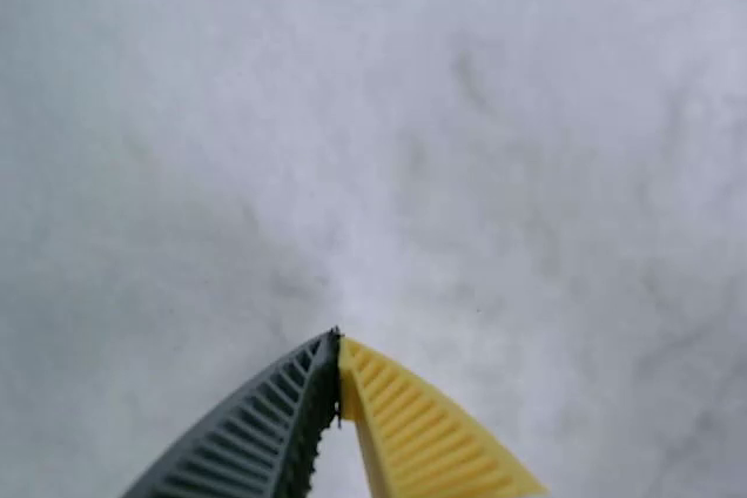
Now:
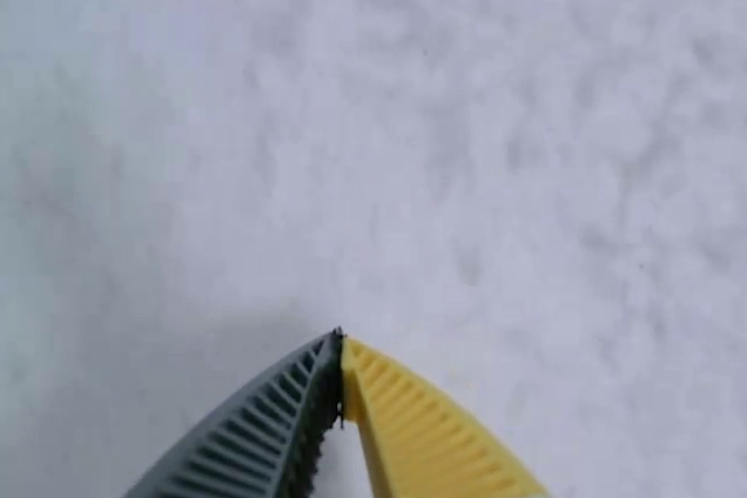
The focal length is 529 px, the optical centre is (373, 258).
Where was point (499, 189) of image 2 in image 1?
[547, 450]
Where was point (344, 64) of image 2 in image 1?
[391, 312]
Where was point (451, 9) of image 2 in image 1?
[514, 261]
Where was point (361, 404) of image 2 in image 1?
on the gripper
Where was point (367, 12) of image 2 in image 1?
[417, 254]
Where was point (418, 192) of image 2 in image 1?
hidden
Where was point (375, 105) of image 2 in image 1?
[425, 359]
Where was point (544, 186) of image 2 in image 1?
[590, 450]
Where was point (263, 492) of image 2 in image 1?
on the gripper
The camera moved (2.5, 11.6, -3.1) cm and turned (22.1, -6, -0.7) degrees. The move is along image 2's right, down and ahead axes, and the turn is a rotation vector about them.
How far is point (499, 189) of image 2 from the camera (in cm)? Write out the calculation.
Match in image 1: (547, 450)
Lens distortion: small
With the camera's turn undone = (547, 450) rotated by (-22.1, 6, 0.7) degrees = (666, 758)
Shift in y = 758 - 189 = 569 px
Pixels from centre = 758 - 258 = 500 px
Depth = (focal length * move down - pixels from centre * move ahead) / shift = (529 * 11.6 - 500 * (-3.1)) / 569 = (6136.4 - (-1550)) / 569 = 7686.4 / 569 = 13.5 cm
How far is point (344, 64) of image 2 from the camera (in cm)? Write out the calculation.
Match in image 1: (391, 312)
Lens distortion: small
With the camera's turn undone = (391, 312) rotated by (-22.1, 6, 0.7) degrees = (451, 541)
Shift in y = 541 - 64 = 477 px
Pixels from centre = 541 - 258 = 283 px
Depth = (focal length * move down - pixels from centre * move ahead) / shift = (529 * 11.6 - 283 * (-3.1)) / 477 = (6136.4 - (-877.3)) / 477 = 7013.7 / 477 = 14.7 cm
